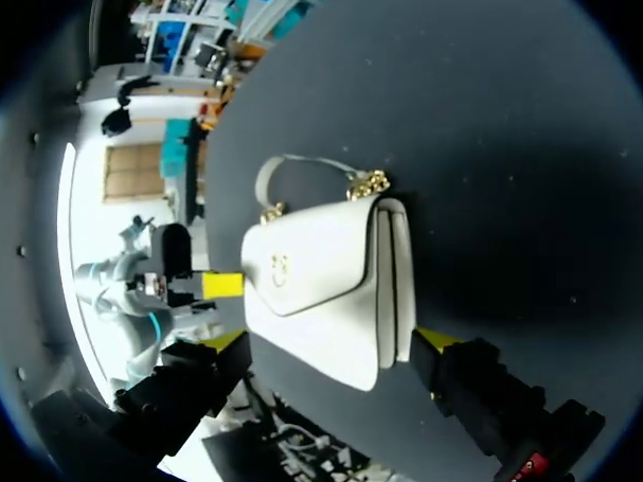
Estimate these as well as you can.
At which pixel can you see any links, and how far away, in cm? Write "not visible" for anything that's not in the picture.
(371, 181), 16.8 cm
What depth would a depth sensor at the camera report for the point at (415, 102)? I need it in cm.
That's 14.0 cm.
How far is the point at (416, 253) from where the picture was taken? I need it in cm.
15.5 cm, roughly.
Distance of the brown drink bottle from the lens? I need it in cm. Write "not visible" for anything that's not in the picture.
not visible
